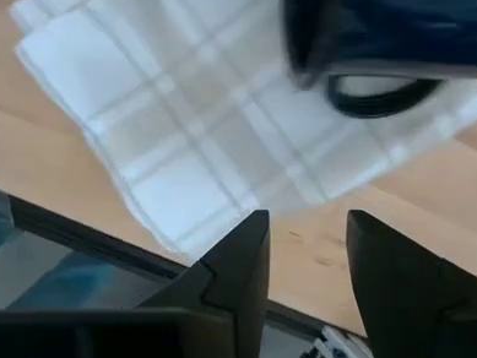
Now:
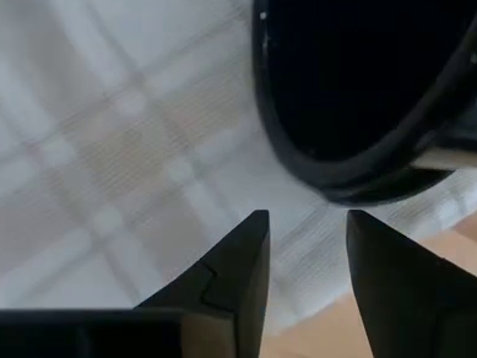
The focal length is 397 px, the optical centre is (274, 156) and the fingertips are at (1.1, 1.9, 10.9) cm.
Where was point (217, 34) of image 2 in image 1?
[257, 2]
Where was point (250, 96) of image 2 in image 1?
[283, 42]
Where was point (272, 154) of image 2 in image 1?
[296, 81]
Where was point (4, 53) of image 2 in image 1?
[133, 26]
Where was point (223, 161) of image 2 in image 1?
[268, 87]
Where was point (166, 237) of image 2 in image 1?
[232, 138]
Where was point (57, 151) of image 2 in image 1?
[164, 85]
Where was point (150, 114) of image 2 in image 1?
[219, 59]
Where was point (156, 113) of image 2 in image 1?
[223, 58]
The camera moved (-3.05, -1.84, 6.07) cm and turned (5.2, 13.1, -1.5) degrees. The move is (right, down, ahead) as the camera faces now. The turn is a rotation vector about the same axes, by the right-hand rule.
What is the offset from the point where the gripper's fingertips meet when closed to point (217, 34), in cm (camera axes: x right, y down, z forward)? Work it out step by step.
Match in image 1: (257, 2)
Lens distortion: small
Corrected for the turn = (257, 2) rotated by (-5.2, -13.1, 1.5) degrees = (169, 36)
Parallax in x = 169 - 217 = -48 px
Pixels from centre = 169 - 274 = -105 px
Depth = (focal length × move right - pixels from centre × move ahead) / parallax = (397 × (-3.05) - (-105) × 6.07) / (-48) = (-1210.85 - (-637.35)) / (-48) = -573.5 / (-48) = 11.9 cm
Right of the camera = (x - centre x) × depth / focal length = (217 - 274) × 11.9 / 397 = -1.7 cm
Down from the camera = (y - centre y) × depth / focal length = (34 - 156) × 11.9 / 397 = -3.7 cm
From the fingertips = (right, down, depth) - fingertips = (-1.7, -3.7, 11.9) - (1.1, 1.9, 10.9) = (-2.8, -5.6, 1.0) cm
Between the fingers? no
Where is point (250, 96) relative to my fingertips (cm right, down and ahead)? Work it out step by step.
Match in image 1: (283, 42)
Lens distortion: small
Corrected for the turn = (283, 42) rotated by (-5.2, -13.1, 1.5) degrees = (194, 77)
Parallax in x = 194 - 250 = -56 px
Pixels from centre = 194 - 274 = -80 px
Depth = (focal length × move right - pixels from centre × move ahead) / parallax = (397 × (-3.05) - (-80) × 6.07) / (-56) = (-1210.85 - (-485.6)) / (-56) = -725.25 / (-56) = 13.0 cm
Right of the camera = (x - centre x) × depth / focal length = (250 - 274) × 13.0 / 397 = -0.8 cm
Down from the camera = (y - centre y) × depth / focal length = (96 - 156) × 13.0 / 397 = -2.0 cm
From the fingertips = (right, down, depth) - fingertips = (-0.8, -2.0, 13.0) - (1.1, 1.9, 10.9) = (-1.9, -3.9, 2.1) cm
Between the fingers? no
